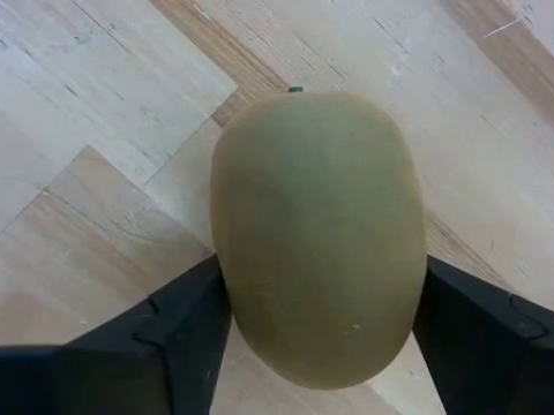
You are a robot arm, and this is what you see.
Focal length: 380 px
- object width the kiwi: 4.8 cm
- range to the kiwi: 7.6 cm
